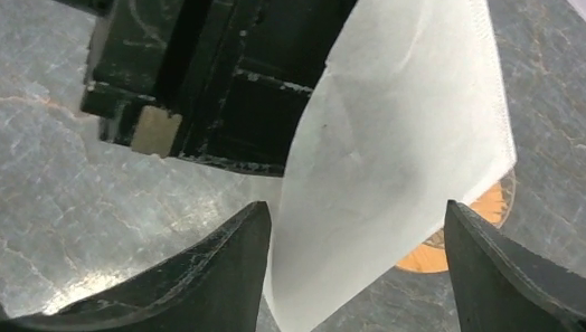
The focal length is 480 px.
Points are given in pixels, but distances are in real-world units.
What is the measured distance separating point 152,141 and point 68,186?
0.453 metres

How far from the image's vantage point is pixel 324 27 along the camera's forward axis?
0.125 metres

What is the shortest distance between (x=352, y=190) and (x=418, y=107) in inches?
1.30

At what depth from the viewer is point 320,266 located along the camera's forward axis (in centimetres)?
15.7

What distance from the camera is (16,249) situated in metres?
0.487

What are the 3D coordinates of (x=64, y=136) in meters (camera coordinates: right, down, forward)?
(-0.225, -0.030, 0.516)

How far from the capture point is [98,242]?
1.605ft

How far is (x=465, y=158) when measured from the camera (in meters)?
0.169

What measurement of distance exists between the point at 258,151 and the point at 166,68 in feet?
0.104

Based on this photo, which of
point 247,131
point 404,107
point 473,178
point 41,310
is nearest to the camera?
point 247,131

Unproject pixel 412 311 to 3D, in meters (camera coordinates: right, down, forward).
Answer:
(0.120, 0.146, 0.473)

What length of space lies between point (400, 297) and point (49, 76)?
1.394 ft

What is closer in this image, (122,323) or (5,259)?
(122,323)

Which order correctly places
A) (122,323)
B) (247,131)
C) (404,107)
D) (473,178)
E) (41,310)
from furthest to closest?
(41,310) > (473,178) > (404,107) > (247,131) > (122,323)

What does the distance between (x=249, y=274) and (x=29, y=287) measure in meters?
0.428

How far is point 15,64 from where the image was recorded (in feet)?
1.756

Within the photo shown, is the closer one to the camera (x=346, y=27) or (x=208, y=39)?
(x=208, y=39)

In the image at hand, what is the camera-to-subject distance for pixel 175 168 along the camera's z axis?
508mm

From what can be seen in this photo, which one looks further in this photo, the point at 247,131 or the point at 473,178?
the point at 473,178

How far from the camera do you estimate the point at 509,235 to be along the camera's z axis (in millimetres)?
494

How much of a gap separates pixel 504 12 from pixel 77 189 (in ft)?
1.704

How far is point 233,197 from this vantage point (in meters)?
0.501

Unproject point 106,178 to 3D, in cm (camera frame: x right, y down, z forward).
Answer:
(-18.0, 1.2, 50.5)
